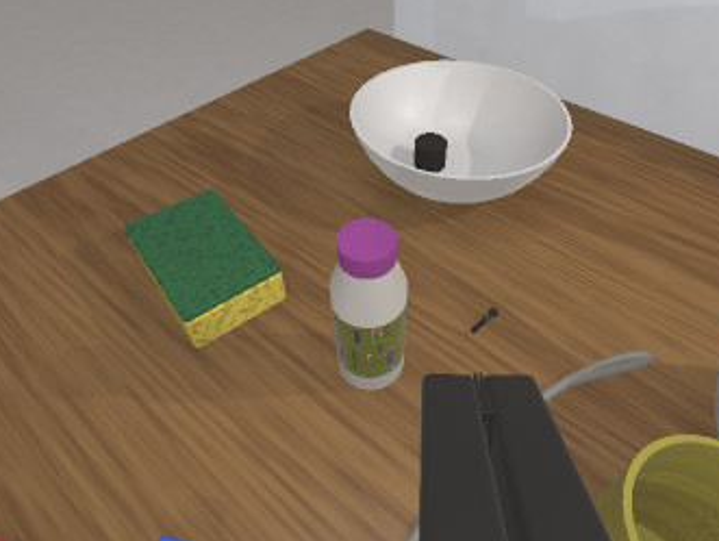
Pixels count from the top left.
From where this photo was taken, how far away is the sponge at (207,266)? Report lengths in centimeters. approximately 34.4 cm
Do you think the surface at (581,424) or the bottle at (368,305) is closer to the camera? the bottle at (368,305)
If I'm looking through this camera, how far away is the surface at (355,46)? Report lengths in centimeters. approximately 63.3 cm
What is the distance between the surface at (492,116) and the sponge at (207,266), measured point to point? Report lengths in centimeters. approximately 30.4 cm
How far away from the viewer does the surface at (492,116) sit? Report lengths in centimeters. approximately 47.4 cm
